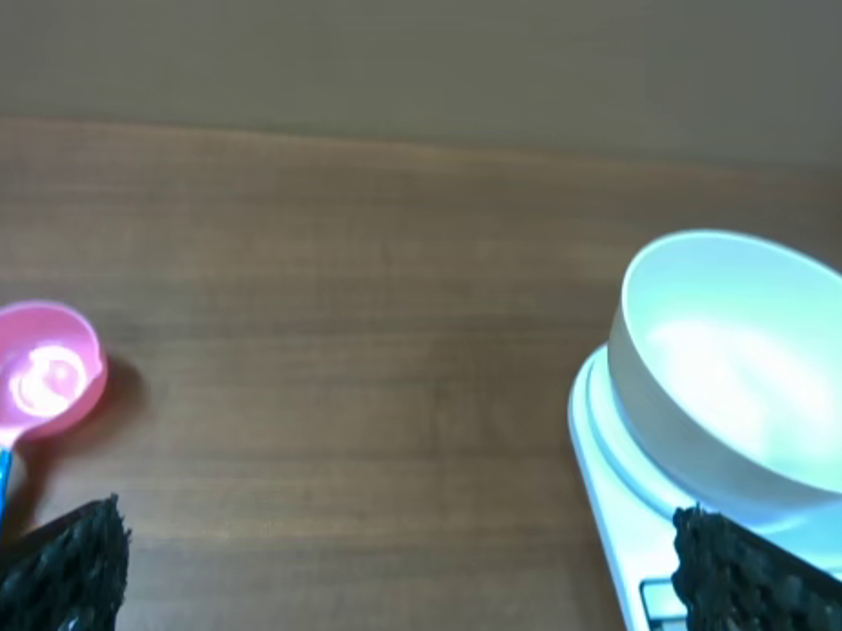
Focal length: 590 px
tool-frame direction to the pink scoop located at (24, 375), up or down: down
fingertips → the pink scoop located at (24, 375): 321mm
